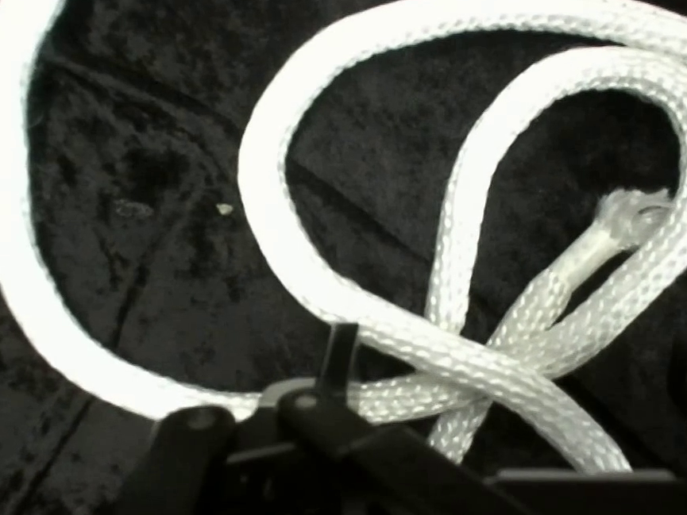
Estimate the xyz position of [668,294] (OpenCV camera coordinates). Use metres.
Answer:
(0.111, 0.013, 0.188)

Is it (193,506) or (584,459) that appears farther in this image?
(584,459)

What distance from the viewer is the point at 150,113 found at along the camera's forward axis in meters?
0.20

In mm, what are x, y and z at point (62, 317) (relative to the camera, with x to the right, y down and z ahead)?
(-88, 19, 194)

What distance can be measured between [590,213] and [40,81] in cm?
18.4

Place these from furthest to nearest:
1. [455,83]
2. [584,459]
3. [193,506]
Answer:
[455,83] → [584,459] → [193,506]

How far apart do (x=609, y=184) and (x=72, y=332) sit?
0.18m

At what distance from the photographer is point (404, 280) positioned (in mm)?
193

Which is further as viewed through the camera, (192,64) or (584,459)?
(192,64)

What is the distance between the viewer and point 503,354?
6.93 inches

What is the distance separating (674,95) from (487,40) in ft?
0.20

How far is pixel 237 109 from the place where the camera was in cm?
19.6

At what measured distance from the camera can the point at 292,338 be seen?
0.20 m

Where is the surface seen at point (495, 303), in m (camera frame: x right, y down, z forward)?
(0.052, 0.016, 0.192)

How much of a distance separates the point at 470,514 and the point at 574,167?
0.473 ft

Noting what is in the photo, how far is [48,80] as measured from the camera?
19.8 centimetres

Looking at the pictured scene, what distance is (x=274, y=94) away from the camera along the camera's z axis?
183 millimetres

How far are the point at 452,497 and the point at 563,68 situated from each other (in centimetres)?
14.7

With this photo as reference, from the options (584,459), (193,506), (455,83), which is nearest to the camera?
(193,506)

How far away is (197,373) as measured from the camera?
7.87 inches

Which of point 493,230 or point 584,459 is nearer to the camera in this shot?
point 584,459

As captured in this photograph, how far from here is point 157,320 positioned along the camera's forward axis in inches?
7.87

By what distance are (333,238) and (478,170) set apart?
0.05 meters
